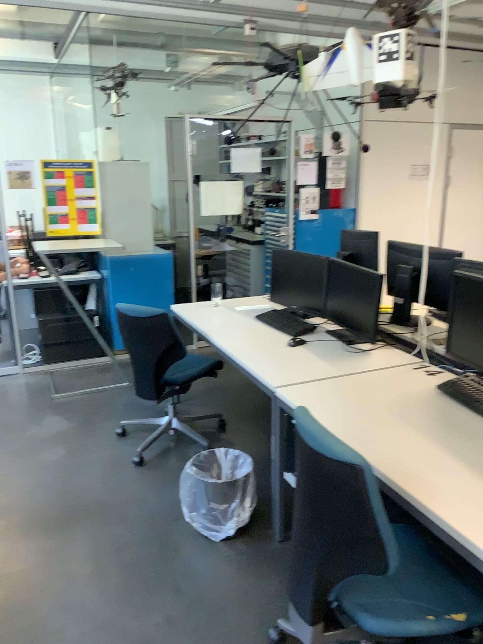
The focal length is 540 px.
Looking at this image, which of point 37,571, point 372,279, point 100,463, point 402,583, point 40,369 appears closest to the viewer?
point 402,583

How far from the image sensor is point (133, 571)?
7.31 ft

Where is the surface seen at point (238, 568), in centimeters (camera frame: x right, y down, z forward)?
(-1, 106, 224)

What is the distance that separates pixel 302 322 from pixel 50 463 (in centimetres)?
165

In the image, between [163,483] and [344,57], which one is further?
[163,483]

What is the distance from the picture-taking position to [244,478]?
8.65 ft

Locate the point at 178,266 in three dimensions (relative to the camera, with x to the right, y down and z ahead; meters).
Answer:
(-0.56, -0.44, 4.87)

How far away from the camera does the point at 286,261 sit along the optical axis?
3455 mm

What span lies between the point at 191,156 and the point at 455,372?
3.20 meters

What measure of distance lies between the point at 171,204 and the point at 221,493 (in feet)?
10.2

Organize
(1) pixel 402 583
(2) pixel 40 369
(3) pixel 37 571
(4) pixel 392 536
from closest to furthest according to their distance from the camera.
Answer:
(1) pixel 402 583 → (4) pixel 392 536 → (3) pixel 37 571 → (2) pixel 40 369

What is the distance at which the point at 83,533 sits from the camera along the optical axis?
246cm

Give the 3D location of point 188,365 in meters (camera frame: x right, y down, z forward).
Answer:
(-0.31, 0.30, 3.19)

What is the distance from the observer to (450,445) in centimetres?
177

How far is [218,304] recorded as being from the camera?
3756mm

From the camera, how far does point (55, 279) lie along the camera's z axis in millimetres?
4504

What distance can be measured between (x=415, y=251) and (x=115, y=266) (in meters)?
2.64

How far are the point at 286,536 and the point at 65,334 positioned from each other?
9.64ft

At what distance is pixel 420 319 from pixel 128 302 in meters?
2.71

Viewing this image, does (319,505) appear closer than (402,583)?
Yes

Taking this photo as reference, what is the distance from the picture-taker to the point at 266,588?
7.00 ft

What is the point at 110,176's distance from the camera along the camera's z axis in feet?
14.8
